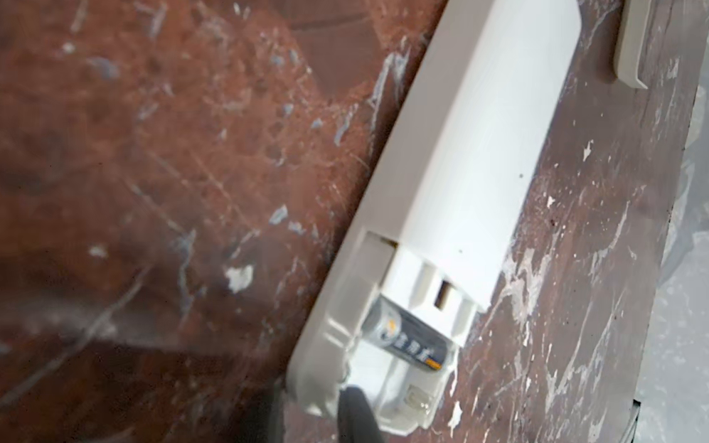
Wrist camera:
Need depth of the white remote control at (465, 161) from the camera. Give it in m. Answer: About 0.108 metres.
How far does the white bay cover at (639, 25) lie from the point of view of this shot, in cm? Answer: 24.3 centimetres, roughly.
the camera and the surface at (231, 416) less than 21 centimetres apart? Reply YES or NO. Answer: YES
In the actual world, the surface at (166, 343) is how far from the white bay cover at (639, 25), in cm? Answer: Just about 26.4 centimetres.
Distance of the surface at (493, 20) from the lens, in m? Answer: Roughly 0.110 metres.
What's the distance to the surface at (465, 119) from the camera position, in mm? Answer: Its depth is about 107 millimetres.
